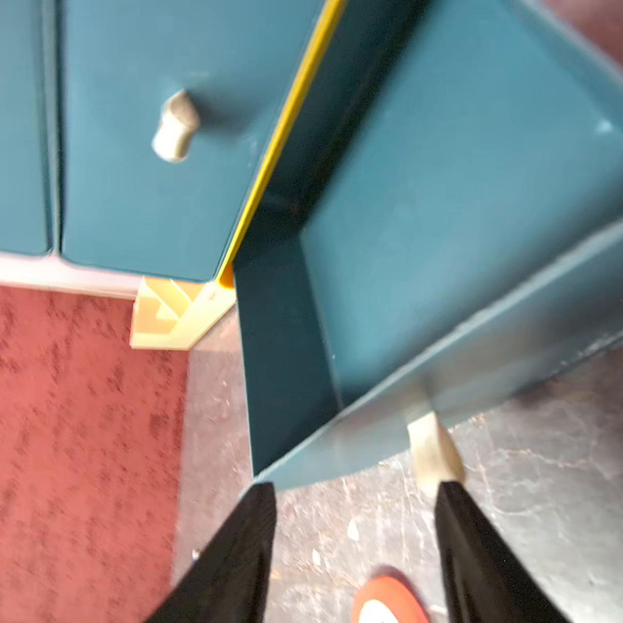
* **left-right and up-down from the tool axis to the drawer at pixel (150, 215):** left 3.7 inches and up 2.0 inches
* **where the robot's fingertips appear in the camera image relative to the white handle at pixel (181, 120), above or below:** below
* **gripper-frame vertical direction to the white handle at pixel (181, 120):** up
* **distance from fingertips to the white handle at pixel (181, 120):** 5.0 inches
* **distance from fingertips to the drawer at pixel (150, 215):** 5.8 inches
